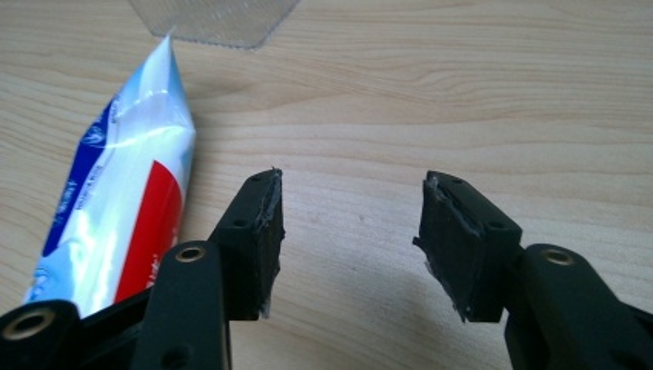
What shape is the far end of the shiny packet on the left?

Tapered to a point

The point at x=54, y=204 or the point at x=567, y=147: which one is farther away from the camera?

The point at x=54, y=204.

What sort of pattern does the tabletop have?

It has a pale wood grain with wavy lines.

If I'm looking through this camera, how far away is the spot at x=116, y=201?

129 mm.

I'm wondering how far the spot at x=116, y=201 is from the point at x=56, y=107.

146 mm.

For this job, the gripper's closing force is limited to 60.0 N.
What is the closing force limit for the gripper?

60.0 N

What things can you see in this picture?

A shiny packet, black gripper fingers, part of a translucent item and a wooden surface

